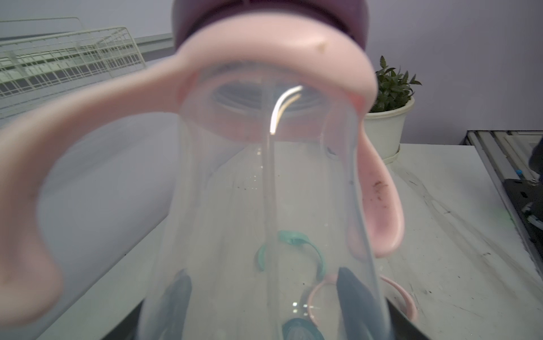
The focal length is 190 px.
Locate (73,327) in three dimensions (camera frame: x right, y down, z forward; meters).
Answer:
(-0.351, 0.272, 0.345)

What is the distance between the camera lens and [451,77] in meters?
0.497

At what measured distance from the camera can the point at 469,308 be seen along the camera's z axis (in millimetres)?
248

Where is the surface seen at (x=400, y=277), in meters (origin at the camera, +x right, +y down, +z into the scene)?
(0.205, 0.159, 0.294)

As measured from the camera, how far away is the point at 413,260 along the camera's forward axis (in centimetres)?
30.8

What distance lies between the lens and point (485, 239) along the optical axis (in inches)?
12.16

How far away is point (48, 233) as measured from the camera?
0.372 meters

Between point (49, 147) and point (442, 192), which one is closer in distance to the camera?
point (49, 147)

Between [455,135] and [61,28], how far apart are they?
959 millimetres

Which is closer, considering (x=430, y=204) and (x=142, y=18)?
(x=430, y=204)

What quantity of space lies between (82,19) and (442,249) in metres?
0.756

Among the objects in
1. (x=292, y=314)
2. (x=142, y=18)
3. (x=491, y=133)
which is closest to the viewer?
(x=292, y=314)

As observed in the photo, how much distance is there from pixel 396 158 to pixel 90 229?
769mm

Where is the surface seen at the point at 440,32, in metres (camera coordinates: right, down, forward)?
(0.422, -0.307, 0.462)

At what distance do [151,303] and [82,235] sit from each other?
52.5cm

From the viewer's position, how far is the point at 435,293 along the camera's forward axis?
0.268 metres

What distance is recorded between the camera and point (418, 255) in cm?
31.4

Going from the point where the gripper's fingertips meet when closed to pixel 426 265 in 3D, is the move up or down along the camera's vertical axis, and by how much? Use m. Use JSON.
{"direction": "down", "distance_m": 0.093}

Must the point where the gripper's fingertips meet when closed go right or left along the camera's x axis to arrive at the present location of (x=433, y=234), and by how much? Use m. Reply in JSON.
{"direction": "right", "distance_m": 0.292}

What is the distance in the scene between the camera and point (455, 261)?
0.968 ft

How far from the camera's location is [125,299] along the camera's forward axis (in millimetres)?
368

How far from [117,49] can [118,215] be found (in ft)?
1.158

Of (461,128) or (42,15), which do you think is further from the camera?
(461,128)

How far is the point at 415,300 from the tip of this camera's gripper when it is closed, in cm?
29.8

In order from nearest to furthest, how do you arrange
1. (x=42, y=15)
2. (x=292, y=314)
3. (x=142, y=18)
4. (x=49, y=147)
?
(x=49, y=147) → (x=292, y=314) → (x=42, y=15) → (x=142, y=18)

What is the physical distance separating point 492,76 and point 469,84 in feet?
0.132

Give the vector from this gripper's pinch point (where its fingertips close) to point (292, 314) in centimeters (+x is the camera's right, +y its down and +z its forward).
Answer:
(2.7, 9.4, 10.5)
